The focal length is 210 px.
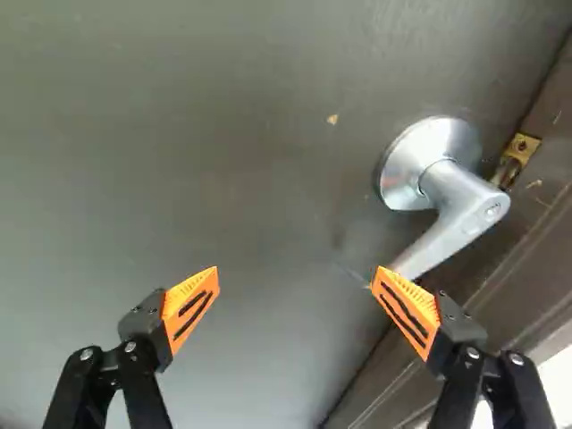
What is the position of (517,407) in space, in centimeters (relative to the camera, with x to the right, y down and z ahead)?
(8.6, 7.1, 7.7)

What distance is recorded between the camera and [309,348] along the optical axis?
1.046ft

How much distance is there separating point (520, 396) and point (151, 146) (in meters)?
0.237

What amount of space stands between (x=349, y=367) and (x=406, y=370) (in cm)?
10.9

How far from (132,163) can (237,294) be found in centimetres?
15.9

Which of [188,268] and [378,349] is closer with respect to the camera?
[188,268]

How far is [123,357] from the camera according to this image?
98 mm

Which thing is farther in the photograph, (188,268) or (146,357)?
(188,268)

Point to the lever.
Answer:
[452, 201]

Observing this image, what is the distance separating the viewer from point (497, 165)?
0.621 ft

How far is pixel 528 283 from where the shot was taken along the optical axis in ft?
0.528

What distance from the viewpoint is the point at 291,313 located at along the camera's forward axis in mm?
268

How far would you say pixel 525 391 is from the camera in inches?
3.28

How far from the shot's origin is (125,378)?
0.090m

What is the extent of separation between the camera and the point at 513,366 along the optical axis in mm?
93

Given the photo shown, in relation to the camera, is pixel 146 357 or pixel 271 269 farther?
pixel 271 269

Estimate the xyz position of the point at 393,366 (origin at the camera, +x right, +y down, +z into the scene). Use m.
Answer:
(0.150, 0.215, 0.320)

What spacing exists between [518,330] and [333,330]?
7.66 inches
